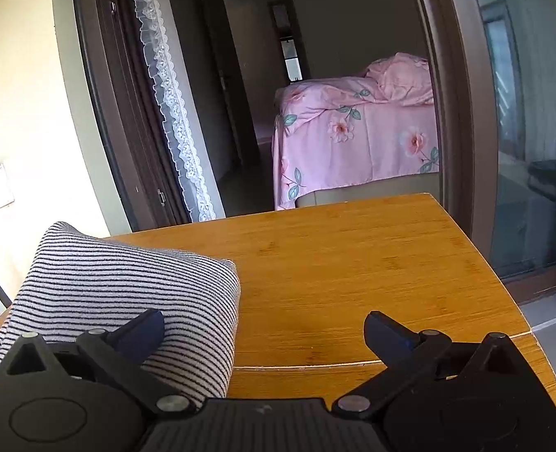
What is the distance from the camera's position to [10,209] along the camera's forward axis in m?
0.611

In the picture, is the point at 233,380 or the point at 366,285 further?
the point at 366,285

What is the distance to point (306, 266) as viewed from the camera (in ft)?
0.940

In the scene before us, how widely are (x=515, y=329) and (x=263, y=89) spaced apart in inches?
166.21

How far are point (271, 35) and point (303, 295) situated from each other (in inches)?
183.01

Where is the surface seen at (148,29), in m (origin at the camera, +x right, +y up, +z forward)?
(-0.369, 0.583, 0.712)

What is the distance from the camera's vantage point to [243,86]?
3.303m

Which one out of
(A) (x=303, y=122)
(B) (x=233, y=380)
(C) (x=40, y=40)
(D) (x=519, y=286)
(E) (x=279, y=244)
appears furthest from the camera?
(A) (x=303, y=122)

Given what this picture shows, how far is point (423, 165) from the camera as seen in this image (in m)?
1.186

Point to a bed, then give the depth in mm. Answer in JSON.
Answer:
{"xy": [359, 135], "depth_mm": 1153}

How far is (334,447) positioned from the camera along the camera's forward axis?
4.3cm

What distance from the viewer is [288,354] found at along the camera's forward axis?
19.1 cm

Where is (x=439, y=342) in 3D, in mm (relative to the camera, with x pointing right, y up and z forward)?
(50, -34, 79)

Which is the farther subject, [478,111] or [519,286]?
[519,286]

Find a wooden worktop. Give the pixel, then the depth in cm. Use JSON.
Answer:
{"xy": [363, 258], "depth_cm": 27.9}

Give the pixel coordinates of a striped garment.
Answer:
(128, 287)

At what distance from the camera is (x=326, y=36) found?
2.810m

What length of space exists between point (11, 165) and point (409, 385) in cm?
89.2

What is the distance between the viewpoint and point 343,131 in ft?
3.773

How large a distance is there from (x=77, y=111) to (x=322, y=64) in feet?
9.761
